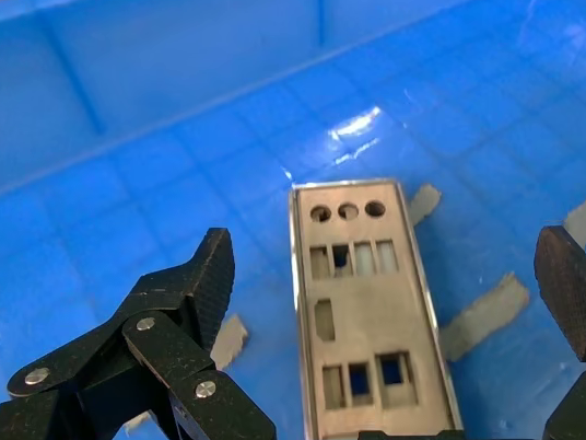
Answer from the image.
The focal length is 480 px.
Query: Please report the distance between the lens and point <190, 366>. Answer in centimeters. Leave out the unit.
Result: 9.6
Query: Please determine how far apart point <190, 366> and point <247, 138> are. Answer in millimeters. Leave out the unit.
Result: 157
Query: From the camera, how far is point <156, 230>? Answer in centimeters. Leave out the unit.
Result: 20.9
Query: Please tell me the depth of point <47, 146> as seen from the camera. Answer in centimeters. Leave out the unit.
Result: 22.2
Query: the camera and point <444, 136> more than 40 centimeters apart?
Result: Nope.
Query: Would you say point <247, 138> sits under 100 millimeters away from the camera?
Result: Nope.
